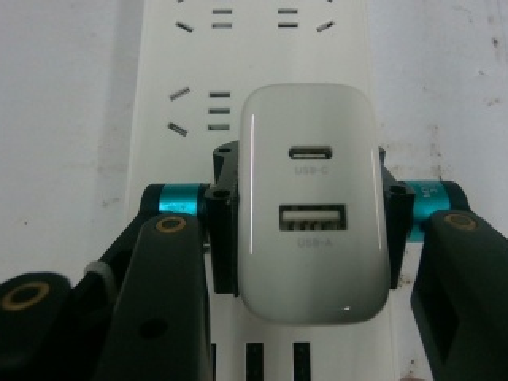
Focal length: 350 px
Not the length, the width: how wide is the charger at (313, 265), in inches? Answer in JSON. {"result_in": 1.3}
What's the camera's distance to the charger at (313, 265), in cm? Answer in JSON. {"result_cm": 7.7}
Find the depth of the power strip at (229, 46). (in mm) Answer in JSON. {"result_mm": 129}
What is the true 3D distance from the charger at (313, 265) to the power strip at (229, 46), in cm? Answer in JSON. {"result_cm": 9.1}
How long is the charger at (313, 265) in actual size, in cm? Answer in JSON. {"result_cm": 5.8}
